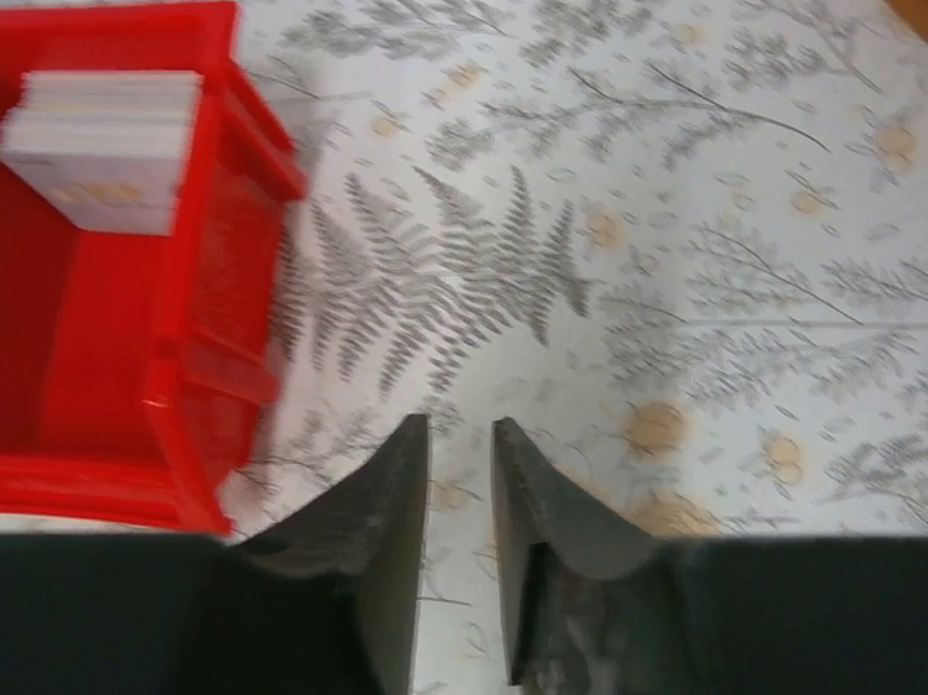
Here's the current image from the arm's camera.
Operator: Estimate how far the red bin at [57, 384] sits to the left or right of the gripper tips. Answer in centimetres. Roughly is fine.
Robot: 18 cm left
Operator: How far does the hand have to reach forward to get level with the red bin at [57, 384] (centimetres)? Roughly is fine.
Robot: 8 cm
